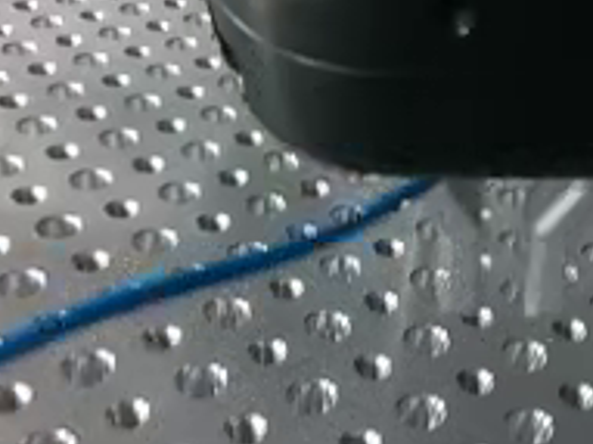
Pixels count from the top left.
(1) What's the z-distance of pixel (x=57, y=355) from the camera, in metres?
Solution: 0.178m
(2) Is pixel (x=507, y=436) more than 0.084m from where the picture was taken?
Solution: Yes
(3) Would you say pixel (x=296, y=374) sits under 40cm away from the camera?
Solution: Yes
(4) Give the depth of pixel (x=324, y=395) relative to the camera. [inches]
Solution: 6.8in
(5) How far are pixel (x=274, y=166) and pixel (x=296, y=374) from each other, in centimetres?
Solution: 7.8cm
